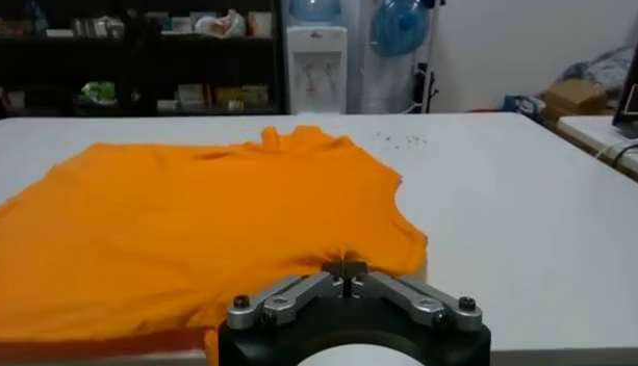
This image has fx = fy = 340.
Query: Along the viewing direction, how far away is the surface at (603,134)?
A. 1184 mm
B. 628 mm
Result: B
Query: Measure the straight-line distance from the surface at (550,246) to the surface at (458,282).
A. 130 mm
B. 79 mm
Result: A
Query: The surface at (134,159) is it farther from camera than the surface at (445,128)?
A. No
B. Yes
Result: A
Query: Compute the depth of the surface at (4,183) in camera coordinates.
A. 131 mm
B. 262 mm
C. 65 mm
D. 525 mm
Result: D
Query: How much distance separates the camera from the surface at (458,282)?
A. 1175 mm
B. 174 mm
C. 622 mm
D. 329 mm
Result: D
Query: how far between the surface at (4,183) and the surface at (134,159)
A. 17 mm
B. 82 mm
C. 38 mm
D. 179 mm
Result: D
Query: how far apart the surface at (445,128) and the surface at (99,281)
A. 635 mm
B. 1490 mm
C. 973 mm
D. 2281 mm
Result: A
Query: What distance is the surface at (99,281) from the camera at?
A. 84 mm
B. 332 mm
C. 210 mm
D. 133 mm
Result: B
